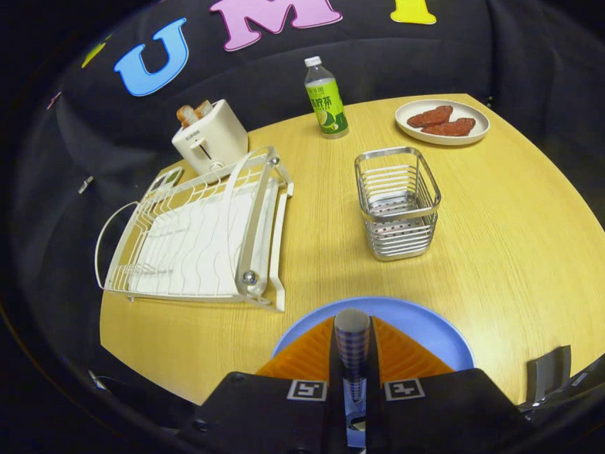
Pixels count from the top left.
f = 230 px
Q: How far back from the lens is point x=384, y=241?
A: 8.9 inches
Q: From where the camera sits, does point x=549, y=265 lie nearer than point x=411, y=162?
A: yep
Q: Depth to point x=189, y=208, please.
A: 18.8 inches
